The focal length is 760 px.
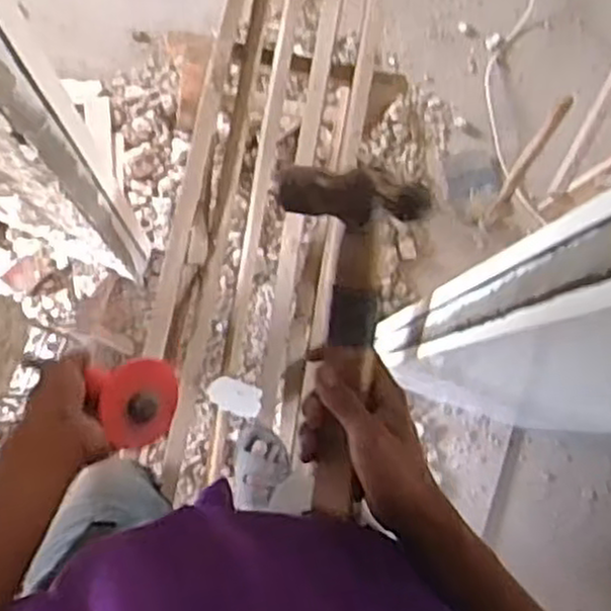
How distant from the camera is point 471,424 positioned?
7.869 ft

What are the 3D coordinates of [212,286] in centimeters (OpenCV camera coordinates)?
(-18.5, -3.7, 157.9)

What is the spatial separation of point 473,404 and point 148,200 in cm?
116.9

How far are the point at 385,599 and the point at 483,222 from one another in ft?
6.915

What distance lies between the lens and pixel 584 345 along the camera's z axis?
6.024 feet

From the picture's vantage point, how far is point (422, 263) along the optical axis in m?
2.395

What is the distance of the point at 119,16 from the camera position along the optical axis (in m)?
2.421

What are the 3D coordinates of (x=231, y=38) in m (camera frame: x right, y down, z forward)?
(-0.148, -0.544, 1.587)

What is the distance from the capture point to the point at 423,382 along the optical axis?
2.312 metres

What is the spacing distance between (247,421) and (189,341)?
0.713ft

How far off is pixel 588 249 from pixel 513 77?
6.230 feet

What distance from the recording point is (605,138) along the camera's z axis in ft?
7.061

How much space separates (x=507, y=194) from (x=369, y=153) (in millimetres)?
461

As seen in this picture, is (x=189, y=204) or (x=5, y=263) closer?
(x=189, y=204)

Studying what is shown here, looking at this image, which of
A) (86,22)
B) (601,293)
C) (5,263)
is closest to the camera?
(601,293)

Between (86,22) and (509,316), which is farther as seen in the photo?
(86,22)

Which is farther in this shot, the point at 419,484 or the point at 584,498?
the point at 584,498

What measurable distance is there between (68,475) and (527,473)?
216.2cm

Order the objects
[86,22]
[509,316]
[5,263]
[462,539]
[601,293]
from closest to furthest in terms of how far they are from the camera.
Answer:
[462,539], [601,293], [509,316], [5,263], [86,22]

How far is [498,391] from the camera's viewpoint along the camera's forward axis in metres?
2.284

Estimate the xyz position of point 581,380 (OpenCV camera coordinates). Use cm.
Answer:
(71.5, 19.5, 193.0)

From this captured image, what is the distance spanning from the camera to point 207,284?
1567 millimetres

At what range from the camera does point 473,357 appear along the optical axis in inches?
87.97
